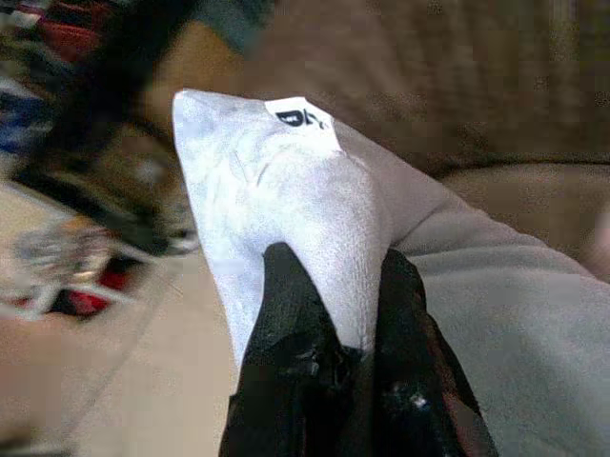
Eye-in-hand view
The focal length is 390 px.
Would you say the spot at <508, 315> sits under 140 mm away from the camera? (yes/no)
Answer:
yes
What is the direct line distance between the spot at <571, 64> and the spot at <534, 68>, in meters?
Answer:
approx. 0.033 m
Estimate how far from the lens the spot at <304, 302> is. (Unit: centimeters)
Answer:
approx. 6.2 cm
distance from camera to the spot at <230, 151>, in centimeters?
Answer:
approx. 12.9 cm
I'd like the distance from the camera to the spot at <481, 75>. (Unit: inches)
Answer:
approx. 17.7 in
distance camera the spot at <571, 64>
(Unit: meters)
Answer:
approx. 0.394 m
